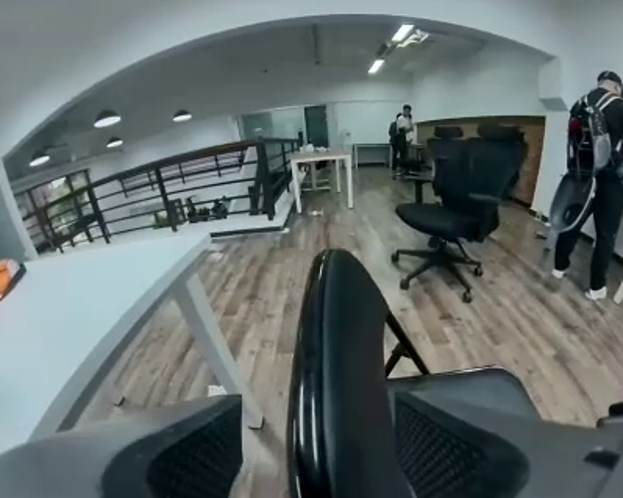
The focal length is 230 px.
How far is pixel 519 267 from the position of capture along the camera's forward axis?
5.108 ft

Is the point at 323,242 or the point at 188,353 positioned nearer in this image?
the point at 188,353

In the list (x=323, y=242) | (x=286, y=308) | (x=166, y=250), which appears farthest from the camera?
(x=323, y=242)

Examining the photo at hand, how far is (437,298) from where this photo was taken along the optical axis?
53.07 inches

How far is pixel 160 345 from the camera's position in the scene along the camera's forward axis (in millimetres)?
1202

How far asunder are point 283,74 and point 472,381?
263.23 inches

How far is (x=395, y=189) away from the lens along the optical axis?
4.195m

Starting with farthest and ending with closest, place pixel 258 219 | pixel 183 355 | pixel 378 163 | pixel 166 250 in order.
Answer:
1. pixel 378 163
2. pixel 258 219
3. pixel 183 355
4. pixel 166 250

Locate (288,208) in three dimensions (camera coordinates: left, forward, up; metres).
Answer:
(0.323, 3.258, 0.564)

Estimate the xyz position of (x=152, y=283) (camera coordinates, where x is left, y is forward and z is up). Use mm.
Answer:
(244, 321, -47)

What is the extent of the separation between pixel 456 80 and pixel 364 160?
2962 millimetres

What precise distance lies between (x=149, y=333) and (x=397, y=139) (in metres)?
5.269

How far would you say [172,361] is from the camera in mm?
1092

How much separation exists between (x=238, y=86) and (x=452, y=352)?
260.90 inches

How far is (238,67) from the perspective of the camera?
4.989 meters

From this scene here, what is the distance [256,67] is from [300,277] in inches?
228.98

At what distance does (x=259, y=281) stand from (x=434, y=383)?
145.8cm

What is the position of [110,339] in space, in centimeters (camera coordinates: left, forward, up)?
(24.7, 22.4, -10.3)

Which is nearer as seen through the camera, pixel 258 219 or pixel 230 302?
pixel 230 302

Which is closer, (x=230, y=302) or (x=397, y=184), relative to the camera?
(x=230, y=302)

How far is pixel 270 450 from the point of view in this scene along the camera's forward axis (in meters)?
0.671

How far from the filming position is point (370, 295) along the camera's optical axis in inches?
13.11

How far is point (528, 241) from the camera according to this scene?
1.963 meters
